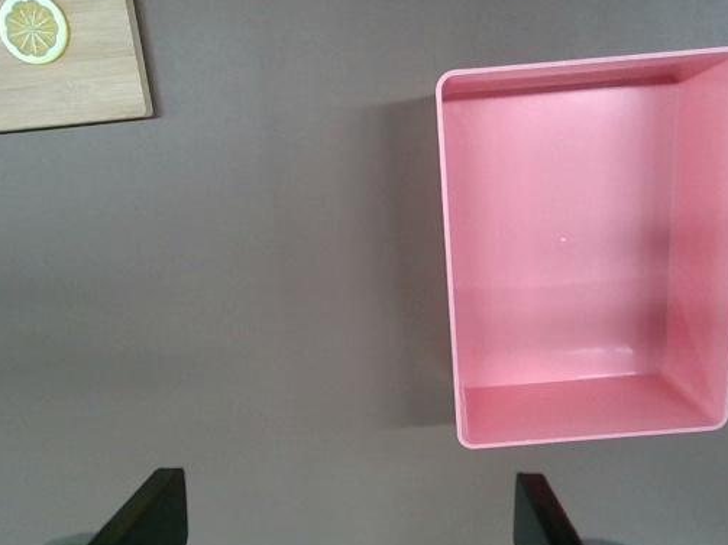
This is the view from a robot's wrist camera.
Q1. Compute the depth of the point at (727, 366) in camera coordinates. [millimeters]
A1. 469

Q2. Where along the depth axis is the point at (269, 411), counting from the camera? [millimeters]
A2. 609

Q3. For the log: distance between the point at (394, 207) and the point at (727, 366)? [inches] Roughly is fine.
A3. 13

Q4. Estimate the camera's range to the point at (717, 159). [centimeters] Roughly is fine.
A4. 46

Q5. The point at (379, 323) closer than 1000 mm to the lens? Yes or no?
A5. Yes

